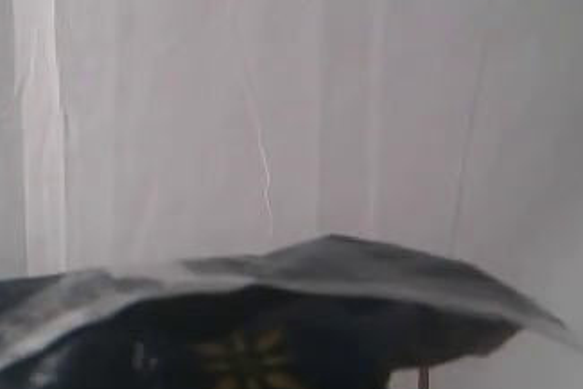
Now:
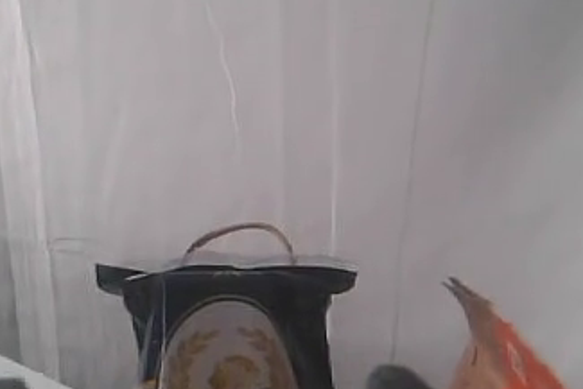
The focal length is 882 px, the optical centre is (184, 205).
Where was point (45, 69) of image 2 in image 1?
[79, 142]
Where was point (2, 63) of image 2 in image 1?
[37, 134]
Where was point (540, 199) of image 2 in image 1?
[582, 302]
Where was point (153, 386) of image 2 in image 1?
moved
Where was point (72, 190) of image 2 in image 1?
[97, 265]
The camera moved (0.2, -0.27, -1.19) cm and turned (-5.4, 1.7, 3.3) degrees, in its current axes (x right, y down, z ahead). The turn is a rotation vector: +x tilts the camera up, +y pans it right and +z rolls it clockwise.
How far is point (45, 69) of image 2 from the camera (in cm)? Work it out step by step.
Match in image 1: (79, 142)
Lens distortion: small
Without the rotation = (79, 142) rotated by (5.4, -1.7, -3.3) degrees = (45, 64)
Shift in y = 64 - 69 = -5 px, too small to triangulate
Depth by eye ≈ 82.9 cm
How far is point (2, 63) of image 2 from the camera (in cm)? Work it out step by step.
Match in image 1: (37, 134)
Lens distortion: small
Without the rotation = (37, 134) rotated by (5.4, -1.7, -3.3) degrees = (2, 58)
Shift in y = 58 - 63 = -5 px, too small to triangulate
Depth by eye ≈ 86.8 cm
